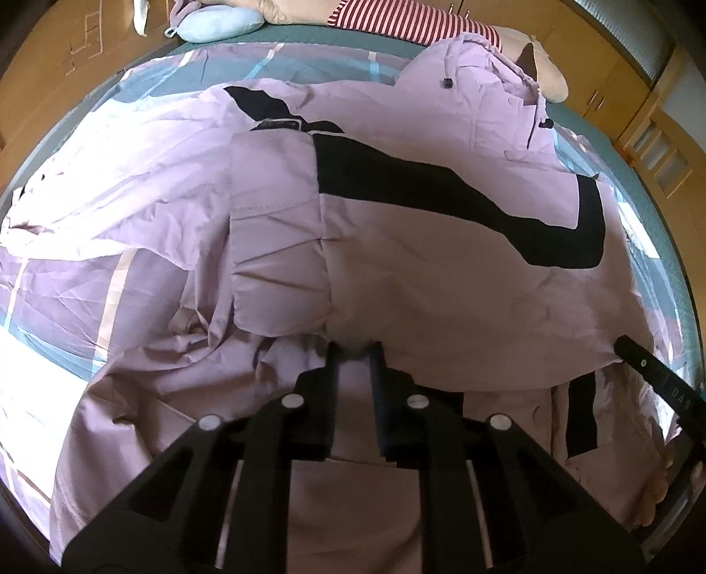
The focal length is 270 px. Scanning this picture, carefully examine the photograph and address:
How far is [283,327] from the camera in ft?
0.382

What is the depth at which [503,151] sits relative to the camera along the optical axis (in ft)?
0.896

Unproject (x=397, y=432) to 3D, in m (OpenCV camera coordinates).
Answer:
(0.012, 0.042, 0.066)

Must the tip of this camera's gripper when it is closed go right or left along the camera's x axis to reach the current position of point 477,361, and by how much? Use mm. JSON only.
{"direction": "right", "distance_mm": 68}

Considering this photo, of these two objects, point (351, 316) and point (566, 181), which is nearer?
point (351, 316)

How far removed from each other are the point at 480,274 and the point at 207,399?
0.489 ft

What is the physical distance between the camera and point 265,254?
11.5cm

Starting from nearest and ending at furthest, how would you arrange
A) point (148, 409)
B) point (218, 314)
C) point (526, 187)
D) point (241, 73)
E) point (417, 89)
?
point (148, 409), point (218, 314), point (526, 187), point (417, 89), point (241, 73)

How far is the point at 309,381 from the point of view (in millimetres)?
87

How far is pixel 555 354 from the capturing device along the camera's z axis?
0.149 m

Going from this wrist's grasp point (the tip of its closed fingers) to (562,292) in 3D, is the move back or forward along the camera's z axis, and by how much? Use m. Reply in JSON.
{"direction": "forward", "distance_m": 0.041}

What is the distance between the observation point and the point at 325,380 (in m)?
0.088

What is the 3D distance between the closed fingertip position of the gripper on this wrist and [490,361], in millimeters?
78

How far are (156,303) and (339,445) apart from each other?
0.154 meters

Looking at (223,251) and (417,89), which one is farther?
(417,89)

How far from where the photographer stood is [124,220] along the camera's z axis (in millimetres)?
146

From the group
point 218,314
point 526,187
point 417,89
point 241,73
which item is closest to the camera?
point 218,314

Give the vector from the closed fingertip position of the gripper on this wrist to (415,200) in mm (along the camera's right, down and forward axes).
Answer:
(32, -76, 1)

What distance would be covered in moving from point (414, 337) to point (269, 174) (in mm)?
102

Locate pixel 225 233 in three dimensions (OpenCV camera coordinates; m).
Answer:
(-0.074, -0.028, 0.142)

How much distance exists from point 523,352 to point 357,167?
0.146 m

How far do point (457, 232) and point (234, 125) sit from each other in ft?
0.658

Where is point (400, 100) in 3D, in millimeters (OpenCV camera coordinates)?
(56, -217, 269)

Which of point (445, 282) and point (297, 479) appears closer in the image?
point (297, 479)

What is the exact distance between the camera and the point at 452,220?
0.135 metres

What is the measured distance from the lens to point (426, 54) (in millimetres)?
289

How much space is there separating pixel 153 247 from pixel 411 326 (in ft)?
0.537
